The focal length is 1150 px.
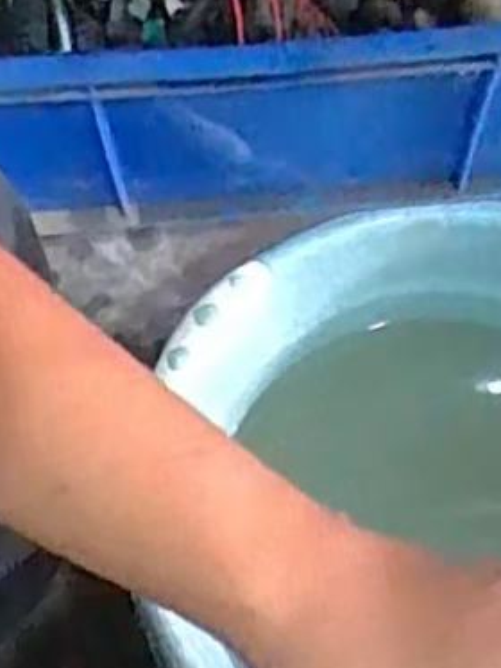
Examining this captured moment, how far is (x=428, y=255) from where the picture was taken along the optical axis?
2.448ft

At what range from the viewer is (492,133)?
0.66m

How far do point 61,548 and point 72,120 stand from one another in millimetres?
348

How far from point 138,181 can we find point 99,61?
12.1 centimetres

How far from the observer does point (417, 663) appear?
25.7 centimetres

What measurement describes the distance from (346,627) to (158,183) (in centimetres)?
44.7

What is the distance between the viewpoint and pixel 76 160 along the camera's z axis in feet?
2.13

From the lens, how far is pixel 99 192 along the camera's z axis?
26.93 inches

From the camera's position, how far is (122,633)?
30.48 inches

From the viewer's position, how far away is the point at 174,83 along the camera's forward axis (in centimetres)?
57.6

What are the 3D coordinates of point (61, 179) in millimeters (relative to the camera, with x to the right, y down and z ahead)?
(-108, -88, 668)

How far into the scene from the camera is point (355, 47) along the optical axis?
560 mm

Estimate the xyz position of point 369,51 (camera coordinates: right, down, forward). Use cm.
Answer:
(5.8, -13.7, 56.3)

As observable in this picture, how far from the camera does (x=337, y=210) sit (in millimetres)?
720

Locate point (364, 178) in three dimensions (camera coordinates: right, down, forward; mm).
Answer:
(69, -93, 696)
